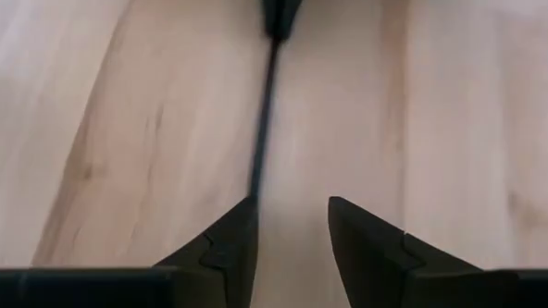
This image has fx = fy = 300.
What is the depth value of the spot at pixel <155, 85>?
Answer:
About 0.132m from the camera.
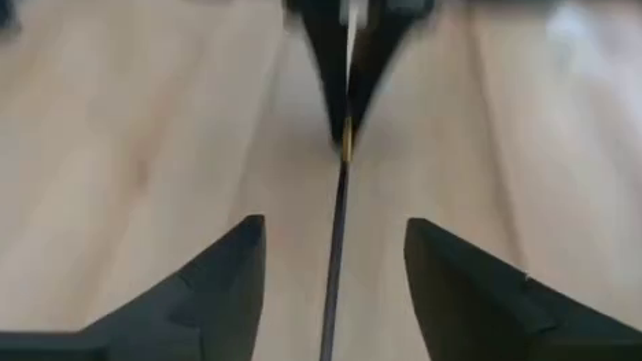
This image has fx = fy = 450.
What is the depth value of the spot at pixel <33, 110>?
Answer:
About 0.249m from the camera.
